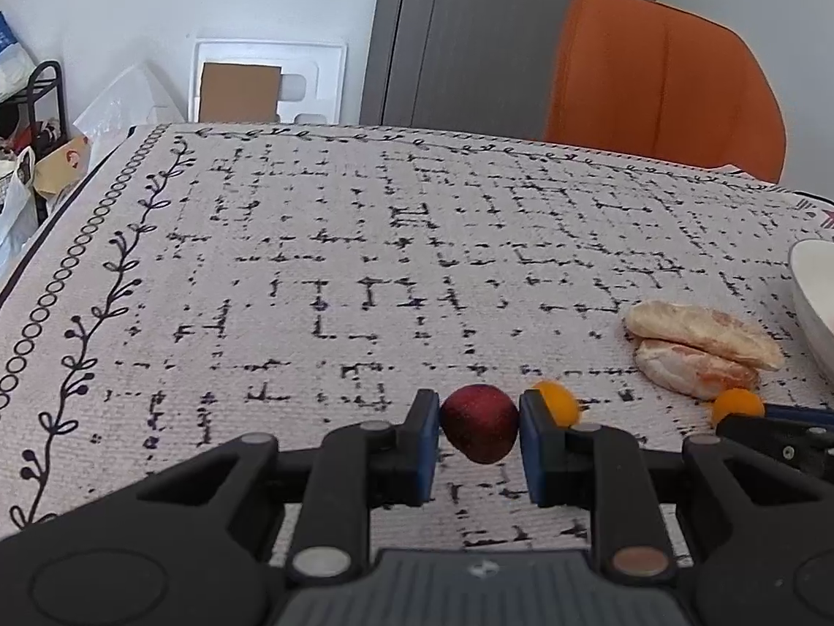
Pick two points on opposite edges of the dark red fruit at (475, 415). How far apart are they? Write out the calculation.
Real span ≈ 2.1 cm
Edge pixels: (453, 393), (510, 450)
Span in pixels = √((510 - 453)² + (450 - 393)²) = 81 px
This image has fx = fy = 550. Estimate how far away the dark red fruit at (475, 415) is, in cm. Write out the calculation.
Distance from the camera = focal length · real span / span in pixels = 550 · 2.1 / 81 = 14.3 cm
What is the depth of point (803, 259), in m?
0.34
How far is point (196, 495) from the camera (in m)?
0.08
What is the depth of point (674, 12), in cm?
79.6
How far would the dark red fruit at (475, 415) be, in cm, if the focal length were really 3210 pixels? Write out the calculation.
Distance from the camera = focal length · real span / span in pixels = 3210 · 2.1 / 81 = 83.2 cm
